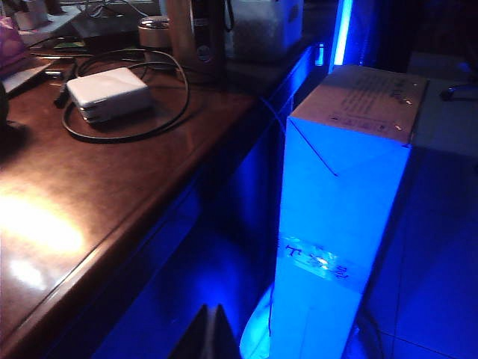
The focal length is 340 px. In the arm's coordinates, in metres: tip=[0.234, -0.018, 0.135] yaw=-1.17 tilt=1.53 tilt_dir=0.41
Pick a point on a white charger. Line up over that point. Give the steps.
White charger: pixel (109, 93)
Where the gripper would land: below the picture
Offset right in the picture ≈ -0.155 m
Offset up in the picture ≈ 0.318 m
Picture right, in the arm's axes = (cos(yaw), sin(yaw)) = (cos(-1.17), sin(-1.17)) = (0.390, -0.921)
Picture up, in the arm's axes = (-sin(yaw), cos(yaw)) = (0.921, 0.390)
Move = offset right · picture right + offset up · picture up = -0.155 · (0.390, -0.921) + 0.318 · (0.921, 0.390) = (0.232, 0.267) m
New position = tip + move = (0.234, -0.018) + (0.232, 0.267) = (0.466, 0.249) m
Distance to move = √(0.232² + 0.267²) = 0.354 m
Lined up before the move (within 0.02 m)? 0.354 ≥ 0.02, so no
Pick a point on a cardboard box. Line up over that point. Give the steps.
Cardboard box: pixel (340, 218)
Where the gripper would land: below the picture
Offset right in the picture ≈ 0.101 m
Offset up in the picture ≈ 0.225 m
Picture right, in the arm's axes = (cos(yaw), sin(yaw)) = (cos(-1.17), sin(-1.17)) = (0.390, -0.921)
Picture up, in the arm's axes = (-sin(yaw), cos(yaw)) = (0.921, 0.390)
Move = offset right · picture right + offset up · picture up = 0.101 · (0.390, -0.921) + 0.225 · (0.921, 0.390) = (0.247, -0.005) m
New position = tip + move = (0.234, -0.018) + (0.247, -0.005) = (0.481, -0.023) m
Distance to move = √(0.247² + (-0.005)²) = 0.247 m
Lined up before the move (within 0.02 m)? 0.247 ≥ 0.02, so no
